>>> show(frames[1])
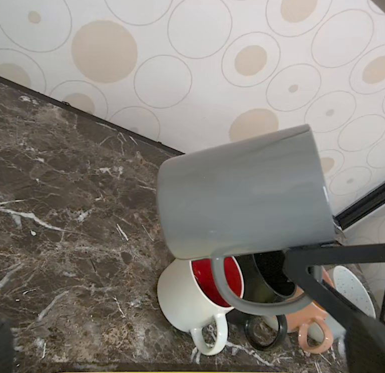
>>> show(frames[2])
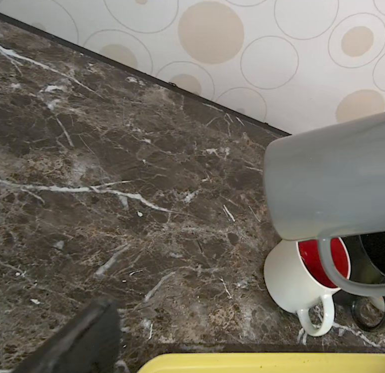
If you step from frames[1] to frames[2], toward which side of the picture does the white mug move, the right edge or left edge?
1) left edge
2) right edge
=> 2
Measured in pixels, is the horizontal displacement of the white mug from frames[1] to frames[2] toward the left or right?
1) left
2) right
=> 2
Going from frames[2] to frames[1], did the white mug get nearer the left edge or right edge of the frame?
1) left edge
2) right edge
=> 1
